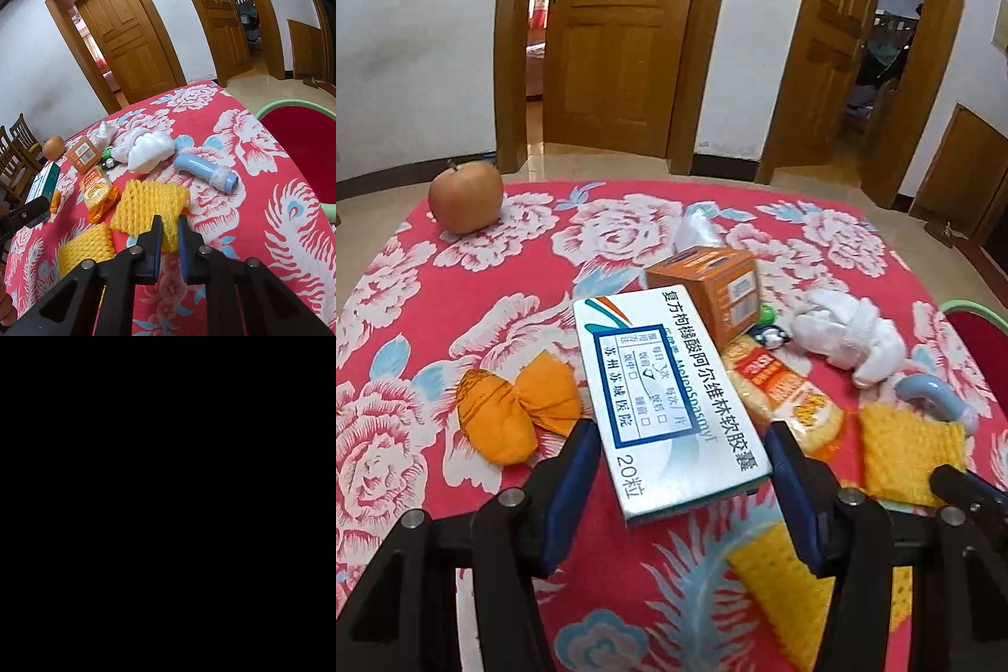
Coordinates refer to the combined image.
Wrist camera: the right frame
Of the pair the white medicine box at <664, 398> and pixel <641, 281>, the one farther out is pixel <641, 281>.
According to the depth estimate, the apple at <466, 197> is 9.9 in from the camera.
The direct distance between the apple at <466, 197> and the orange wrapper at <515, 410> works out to 8.0 in.
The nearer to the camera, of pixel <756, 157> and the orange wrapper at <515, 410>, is the orange wrapper at <515, 410>.
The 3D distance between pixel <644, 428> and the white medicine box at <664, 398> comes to 0.5 in.
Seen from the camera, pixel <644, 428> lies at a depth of 4.3 in.
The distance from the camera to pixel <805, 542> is 2.8 in.
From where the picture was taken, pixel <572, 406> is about 6.9 in away.
